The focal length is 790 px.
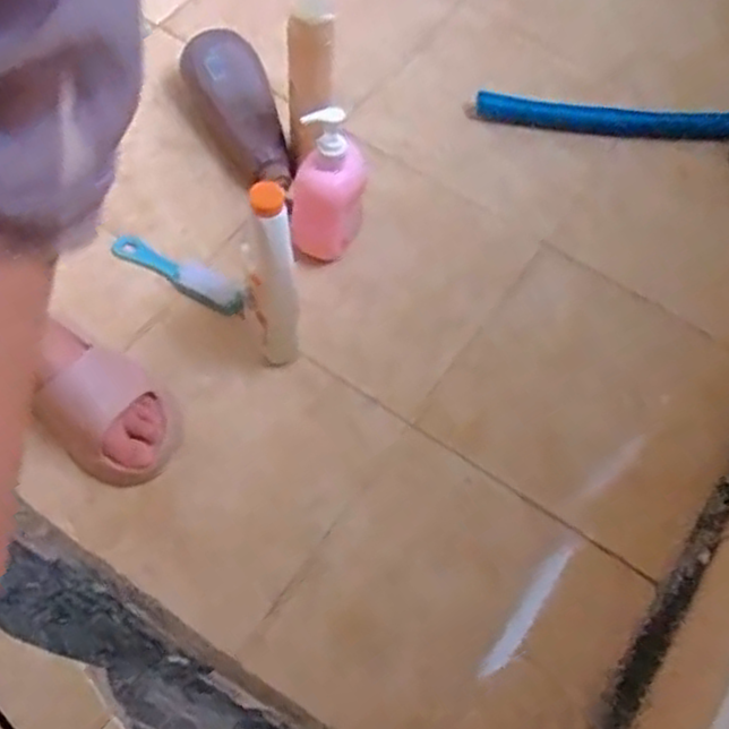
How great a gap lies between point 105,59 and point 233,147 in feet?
2.506

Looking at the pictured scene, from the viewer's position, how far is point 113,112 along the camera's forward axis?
10.06 inches

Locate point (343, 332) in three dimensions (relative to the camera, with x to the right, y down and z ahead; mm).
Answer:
(-24, -34, 887)

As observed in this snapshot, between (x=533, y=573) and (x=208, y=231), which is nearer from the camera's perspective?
(x=533, y=573)

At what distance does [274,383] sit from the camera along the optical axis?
83.6 cm

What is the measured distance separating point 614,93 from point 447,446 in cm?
61.3

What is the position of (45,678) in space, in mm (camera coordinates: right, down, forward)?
(-223, 220, 531)

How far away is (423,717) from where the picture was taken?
69.0 centimetres

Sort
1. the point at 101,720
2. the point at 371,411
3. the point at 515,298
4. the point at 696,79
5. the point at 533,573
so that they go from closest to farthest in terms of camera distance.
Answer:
the point at 101,720 < the point at 533,573 < the point at 371,411 < the point at 515,298 < the point at 696,79

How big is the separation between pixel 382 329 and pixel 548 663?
389 mm

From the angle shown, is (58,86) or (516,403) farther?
(516,403)

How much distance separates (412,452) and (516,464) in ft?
0.352

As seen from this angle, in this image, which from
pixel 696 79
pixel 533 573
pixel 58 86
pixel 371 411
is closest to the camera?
pixel 58 86

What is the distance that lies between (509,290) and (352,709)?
1.594ft

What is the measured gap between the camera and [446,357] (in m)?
0.869

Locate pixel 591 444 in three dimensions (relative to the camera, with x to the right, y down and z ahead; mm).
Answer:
(239, 85, 840)

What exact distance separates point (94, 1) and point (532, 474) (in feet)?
2.162

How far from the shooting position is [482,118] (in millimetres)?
1068

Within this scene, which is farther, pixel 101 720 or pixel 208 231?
pixel 208 231

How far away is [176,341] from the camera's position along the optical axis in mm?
863

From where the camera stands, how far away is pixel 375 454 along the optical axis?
31.51 inches

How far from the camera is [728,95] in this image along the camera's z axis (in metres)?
1.103

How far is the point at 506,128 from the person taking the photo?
3.479 ft
